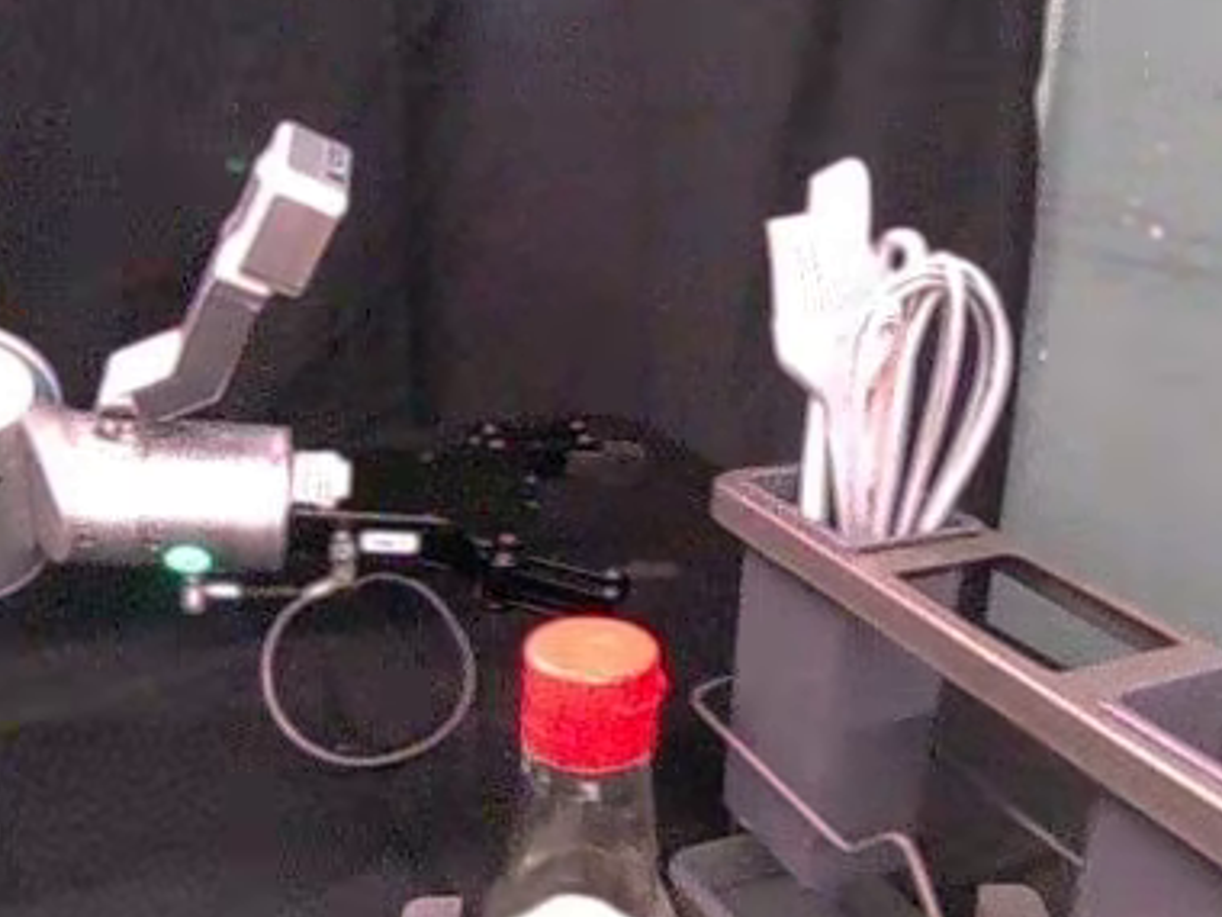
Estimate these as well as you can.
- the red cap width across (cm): 2.9
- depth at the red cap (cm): 26.3
